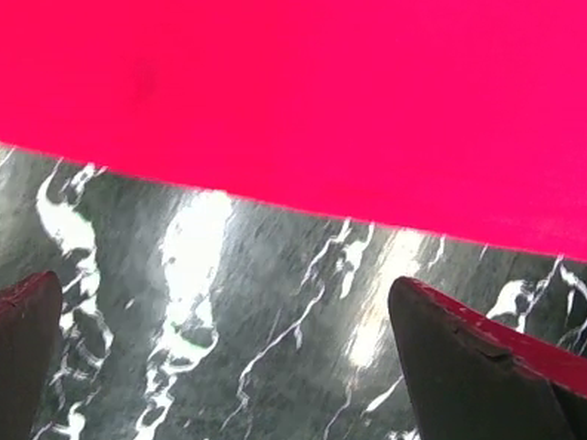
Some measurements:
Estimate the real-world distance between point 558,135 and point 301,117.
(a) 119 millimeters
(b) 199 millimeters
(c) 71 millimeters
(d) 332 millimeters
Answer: a
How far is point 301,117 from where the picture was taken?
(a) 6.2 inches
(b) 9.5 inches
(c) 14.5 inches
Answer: b
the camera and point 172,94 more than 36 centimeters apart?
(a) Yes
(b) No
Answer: b
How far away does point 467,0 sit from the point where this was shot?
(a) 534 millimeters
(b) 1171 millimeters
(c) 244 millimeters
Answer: c
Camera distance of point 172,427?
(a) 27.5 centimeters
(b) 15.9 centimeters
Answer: a
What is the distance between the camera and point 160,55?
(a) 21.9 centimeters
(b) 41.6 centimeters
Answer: a
